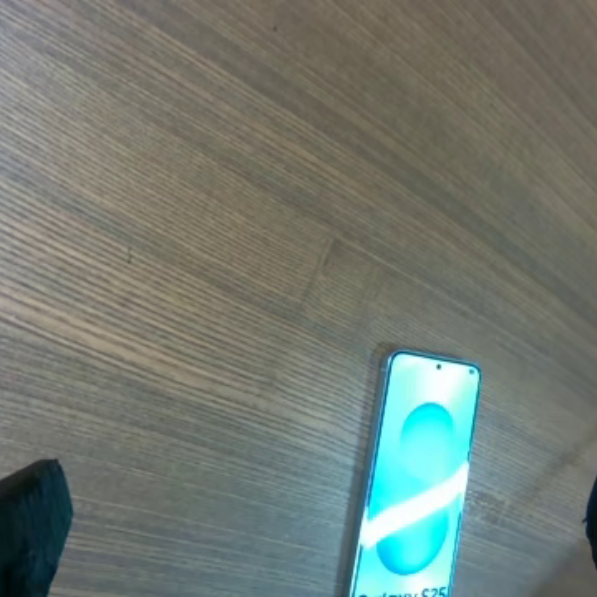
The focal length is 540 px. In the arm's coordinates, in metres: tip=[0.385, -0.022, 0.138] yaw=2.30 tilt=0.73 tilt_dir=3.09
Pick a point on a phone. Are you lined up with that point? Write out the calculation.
Phone: pixel (430, 383)
Spot straight below the gripper: (140, 389)
Gap right in the image ≈ 0.154 m
Gap up in the image ≈ -0.005 m
Image right, in the arm's axes = (cos(yaw), sin(yaw)) = (cos(2.30), sin(2.30)) = (-0.666, 0.746)
Image up, in the arm's axes = (-sin(yaw), cos(yaw)) = (-0.746, -0.666)
Move = gap right × image right + gap up × image up = 0.154 × (-0.666, 0.746) + (-0.005) × (-0.746, -0.666) = (-0.099, 0.118) m
Target = tip + move = (0.385, -0.022) + (-0.099, 0.118) = (0.286, 0.096) m
Distance to move = √((-0.099)² + 0.118²) = 0.154 m
Lined up (within 0.02 m)? 0.154 ≥ 0.02, so no
